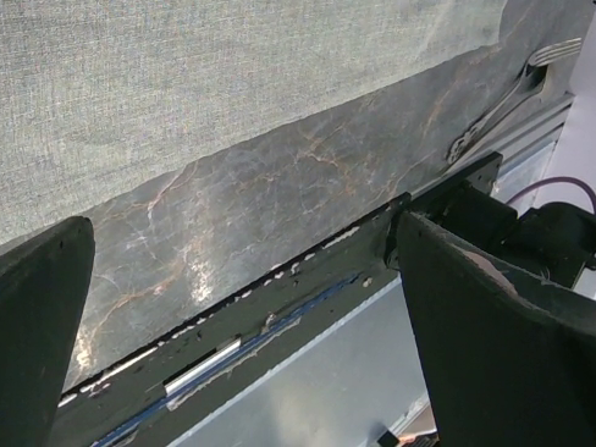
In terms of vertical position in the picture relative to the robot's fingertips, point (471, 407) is further down.
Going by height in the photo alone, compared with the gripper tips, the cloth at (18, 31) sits higher.
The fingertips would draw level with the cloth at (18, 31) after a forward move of 8.7 cm.
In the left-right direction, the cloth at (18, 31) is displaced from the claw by 8.7 cm to the left.
